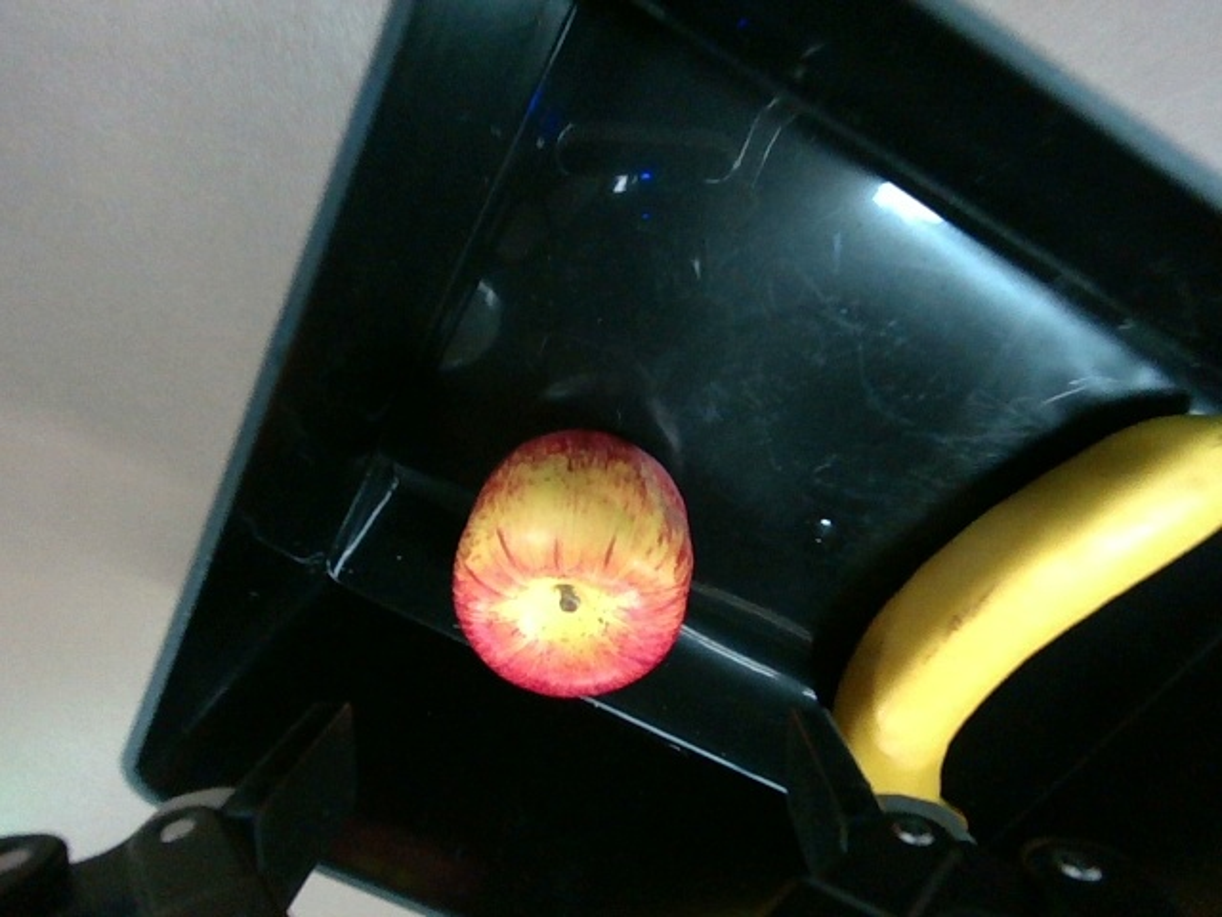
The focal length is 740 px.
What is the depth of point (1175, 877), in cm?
25.4
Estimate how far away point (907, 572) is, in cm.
26.5
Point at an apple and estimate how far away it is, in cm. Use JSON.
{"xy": [575, 545], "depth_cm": 19.3}
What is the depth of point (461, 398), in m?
0.248
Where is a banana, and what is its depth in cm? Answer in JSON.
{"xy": [1131, 505], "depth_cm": 21.2}
